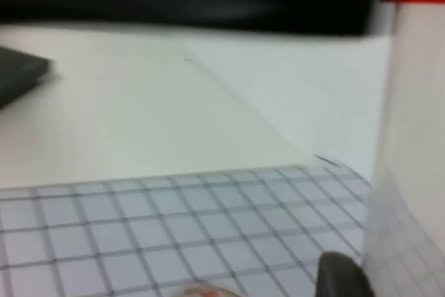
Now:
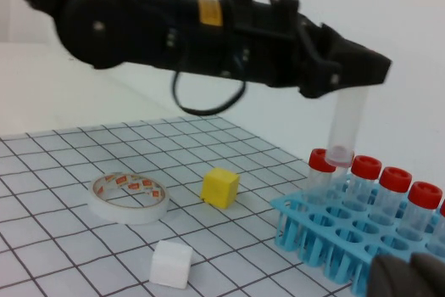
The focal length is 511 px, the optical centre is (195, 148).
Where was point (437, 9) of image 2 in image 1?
out of view
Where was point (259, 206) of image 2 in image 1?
out of view
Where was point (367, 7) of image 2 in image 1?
out of view
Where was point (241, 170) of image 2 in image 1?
hidden
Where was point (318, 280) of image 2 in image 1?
out of view
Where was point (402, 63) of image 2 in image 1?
out of view
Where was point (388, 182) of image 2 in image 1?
out of view
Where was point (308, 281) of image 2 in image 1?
out of view
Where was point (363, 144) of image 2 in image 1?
out of view
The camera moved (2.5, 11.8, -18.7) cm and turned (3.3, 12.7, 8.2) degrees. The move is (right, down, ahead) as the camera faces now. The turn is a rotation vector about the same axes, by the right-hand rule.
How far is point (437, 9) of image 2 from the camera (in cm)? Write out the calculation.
Same point in image 1: out of view, so can't triangulate
Estimated depth ≈ 63.6 cm
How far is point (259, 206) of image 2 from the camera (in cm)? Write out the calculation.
Same point in image 1: out of view, so can't triangulate
Estimated depth ≈ 64.5 cm
